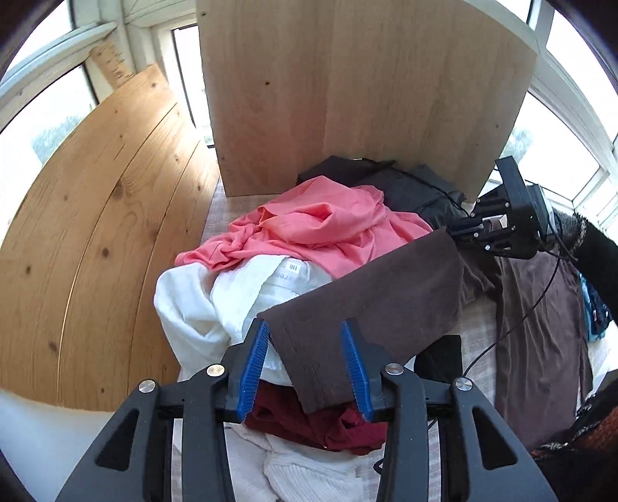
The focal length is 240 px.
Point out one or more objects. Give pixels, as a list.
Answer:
- brown garment [371,297]

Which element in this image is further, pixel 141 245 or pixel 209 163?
pixel 209 163

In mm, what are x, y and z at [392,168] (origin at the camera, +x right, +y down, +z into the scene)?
(143, -153, 356)

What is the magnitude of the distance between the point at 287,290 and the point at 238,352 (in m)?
0.10

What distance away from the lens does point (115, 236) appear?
0.665 feet

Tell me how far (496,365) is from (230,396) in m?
0.44

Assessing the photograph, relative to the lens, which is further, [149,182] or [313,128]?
[313,128]

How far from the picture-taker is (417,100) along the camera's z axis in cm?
27.6

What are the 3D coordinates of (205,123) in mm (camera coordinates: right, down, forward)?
(-210, -285, 404)

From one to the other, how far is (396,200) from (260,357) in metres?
0.30

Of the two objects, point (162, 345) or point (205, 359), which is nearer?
point (205, 359)

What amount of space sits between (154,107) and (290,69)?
209 mm

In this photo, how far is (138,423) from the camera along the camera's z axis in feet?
0.14

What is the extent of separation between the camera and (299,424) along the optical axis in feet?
0.56

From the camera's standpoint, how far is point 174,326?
16.6 cm

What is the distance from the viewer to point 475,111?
0.889ft

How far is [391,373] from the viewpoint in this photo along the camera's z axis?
0.233 feet

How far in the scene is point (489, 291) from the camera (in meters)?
0.34
